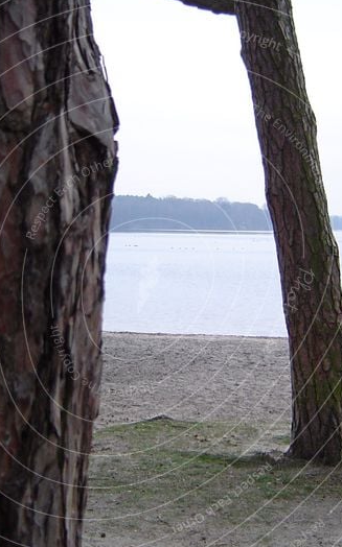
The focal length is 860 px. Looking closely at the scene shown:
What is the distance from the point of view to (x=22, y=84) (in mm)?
1676

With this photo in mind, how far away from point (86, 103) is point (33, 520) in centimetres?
86

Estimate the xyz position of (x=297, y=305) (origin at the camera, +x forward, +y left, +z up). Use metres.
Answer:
(4.92, -0.72, -0.18)

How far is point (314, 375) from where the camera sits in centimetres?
490

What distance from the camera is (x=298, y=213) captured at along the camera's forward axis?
4.88 m

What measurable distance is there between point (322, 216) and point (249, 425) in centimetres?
172

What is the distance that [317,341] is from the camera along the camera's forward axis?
16.0ft

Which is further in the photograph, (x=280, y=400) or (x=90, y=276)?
(x=280, y=400)

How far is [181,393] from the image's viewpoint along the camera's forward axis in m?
6.68

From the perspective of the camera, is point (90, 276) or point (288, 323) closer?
point (90, 276)

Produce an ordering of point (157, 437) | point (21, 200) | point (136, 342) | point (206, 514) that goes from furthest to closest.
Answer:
point (136, 342), point (157, 437), point (206, 514), point (21, 200)

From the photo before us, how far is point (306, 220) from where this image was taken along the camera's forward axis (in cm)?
488

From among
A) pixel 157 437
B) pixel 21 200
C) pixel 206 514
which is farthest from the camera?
pixel 157 437

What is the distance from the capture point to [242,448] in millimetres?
5348

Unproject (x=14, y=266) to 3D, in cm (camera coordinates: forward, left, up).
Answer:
(168, 31, 1)

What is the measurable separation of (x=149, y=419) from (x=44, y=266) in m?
4.44

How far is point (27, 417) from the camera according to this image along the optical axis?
67.5 inches

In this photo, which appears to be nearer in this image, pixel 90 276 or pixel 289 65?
pixel 90 276

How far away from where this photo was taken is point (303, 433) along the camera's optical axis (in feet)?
16.4

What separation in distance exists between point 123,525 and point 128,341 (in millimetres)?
4411

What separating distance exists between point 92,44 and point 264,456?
365 centimetres

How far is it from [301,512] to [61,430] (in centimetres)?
278

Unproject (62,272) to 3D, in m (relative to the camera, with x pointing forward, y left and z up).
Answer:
(1.73, 0.22, 0.00)
